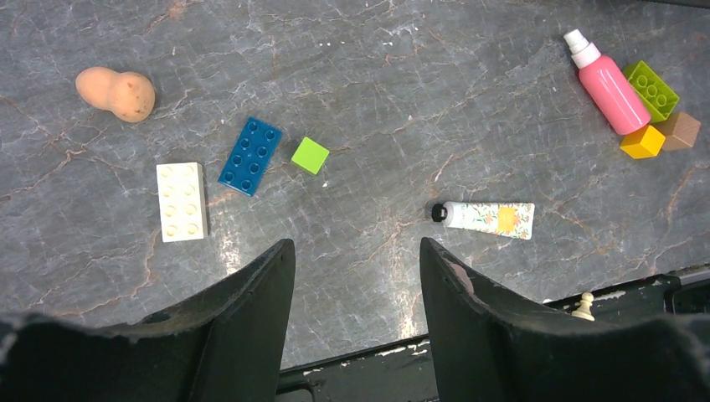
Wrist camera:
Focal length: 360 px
Question: If this photo were printed mirror-reversed across a two-page spread, which page would the cream tube be on, right or left?
Answer: left

Question: If the arm was aimed at the green brick at pixel (311,154) but stopped at the cream tube, on which side of its target did it miss, right or left?
Answer: right

